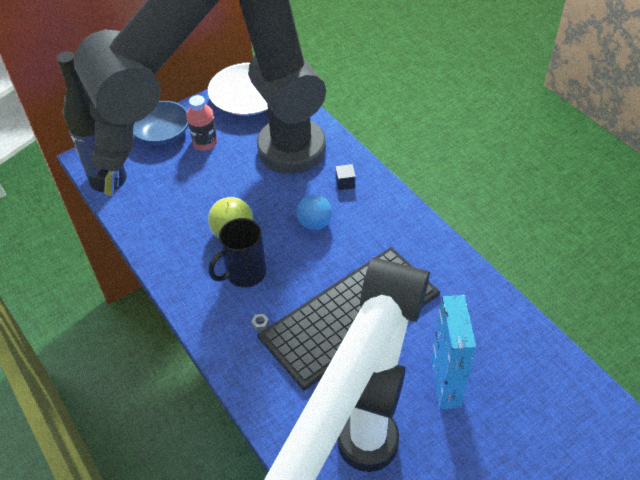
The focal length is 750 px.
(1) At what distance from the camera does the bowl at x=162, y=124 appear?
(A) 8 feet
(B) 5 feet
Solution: B
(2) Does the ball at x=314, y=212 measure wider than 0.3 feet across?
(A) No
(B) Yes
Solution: A
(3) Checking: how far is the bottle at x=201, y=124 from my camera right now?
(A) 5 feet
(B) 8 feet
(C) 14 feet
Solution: A
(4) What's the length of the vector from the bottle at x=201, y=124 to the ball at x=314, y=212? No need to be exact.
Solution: 1 foot
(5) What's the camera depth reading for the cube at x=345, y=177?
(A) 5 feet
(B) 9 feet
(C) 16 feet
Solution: A
